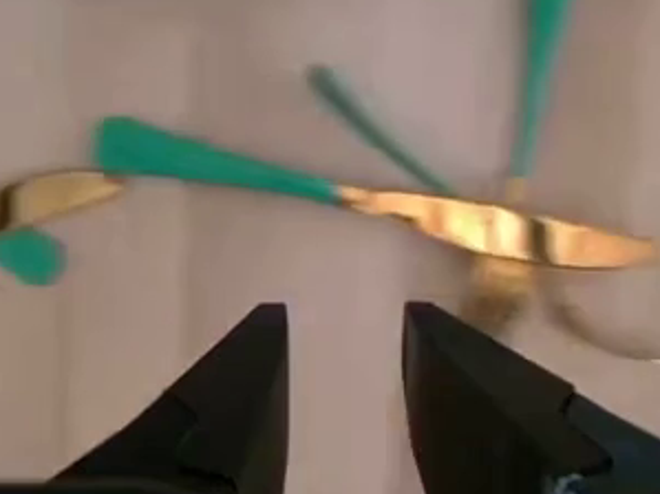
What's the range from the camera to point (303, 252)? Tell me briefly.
Roughly 11.9 inches from the viewpoint.
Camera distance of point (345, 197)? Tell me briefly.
11.5 inches or so.
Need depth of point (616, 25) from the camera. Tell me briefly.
I'd estimate 11.9 inches.
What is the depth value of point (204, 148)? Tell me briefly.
Approximately 11.3 inches.
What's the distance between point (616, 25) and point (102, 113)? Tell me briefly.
8.4 inches or so.
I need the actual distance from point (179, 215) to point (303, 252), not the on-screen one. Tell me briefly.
roughly 2.1 inches
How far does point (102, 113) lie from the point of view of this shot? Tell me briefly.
About 11.1 inches from the camera.
